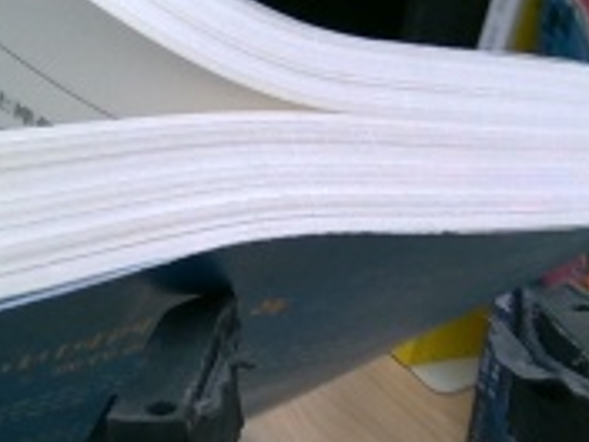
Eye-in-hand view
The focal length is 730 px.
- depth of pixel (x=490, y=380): 0.30 m
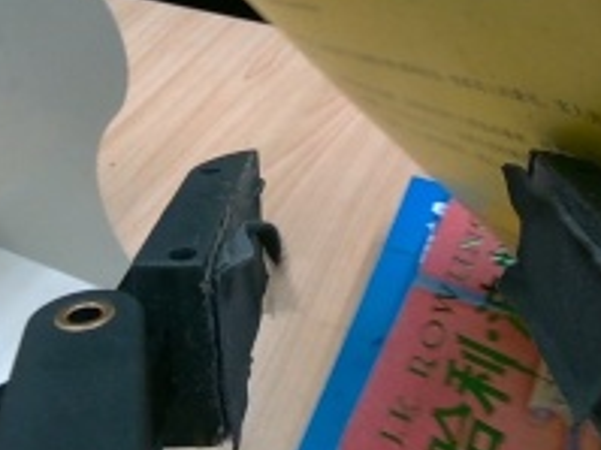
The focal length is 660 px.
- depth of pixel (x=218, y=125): 0.41 m
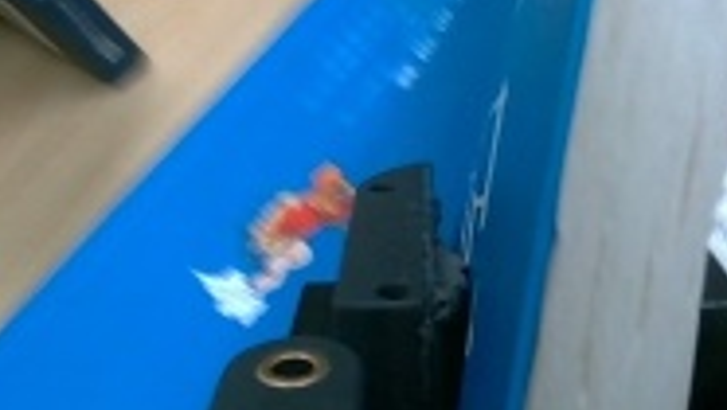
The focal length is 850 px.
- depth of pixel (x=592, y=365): 0.07 m
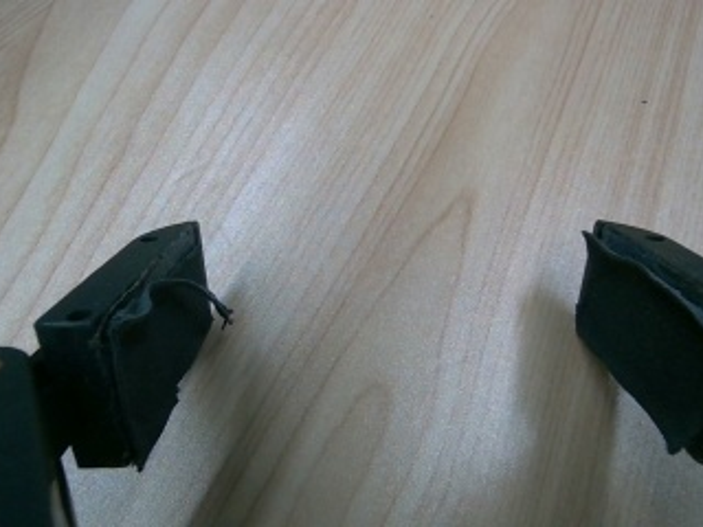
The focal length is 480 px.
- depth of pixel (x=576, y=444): 0.09 m
